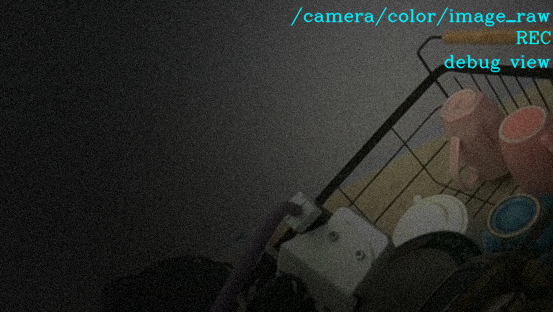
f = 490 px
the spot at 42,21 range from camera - 834 mm.
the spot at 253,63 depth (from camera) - 821 mm.
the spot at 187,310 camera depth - 240 mm.
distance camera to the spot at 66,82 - 896 mm.
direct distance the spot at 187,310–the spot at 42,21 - 730 mm.
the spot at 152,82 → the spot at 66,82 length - 149 mm.
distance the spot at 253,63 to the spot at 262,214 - 336 mm.
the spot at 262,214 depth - 1018 mm.
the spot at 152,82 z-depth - 870 mm.
